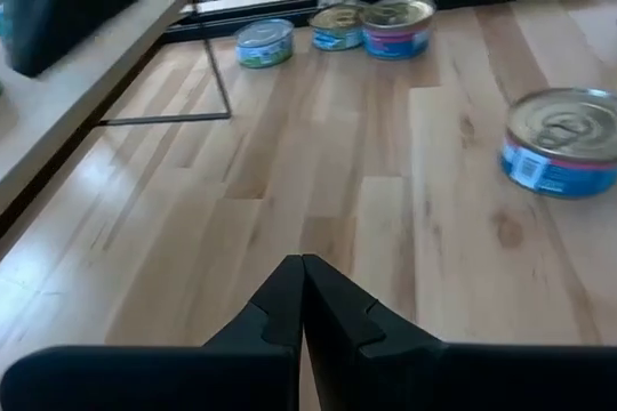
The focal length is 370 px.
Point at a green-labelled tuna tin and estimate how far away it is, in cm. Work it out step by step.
Pixel: (264, 47)
Opposite edges: (237, 43), (293, 43)
Apparent size = 293 - 237 = 56 px
Real size ≈ 7.8 cm
Depth = focal length × real size / apparent size = 370 × 7.8 / 56 = 51.5 cm
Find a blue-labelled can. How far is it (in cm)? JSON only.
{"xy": [335, 23], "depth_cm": 49.6}
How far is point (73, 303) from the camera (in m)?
0.307
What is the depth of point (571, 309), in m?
0.222
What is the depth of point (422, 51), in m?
0.458
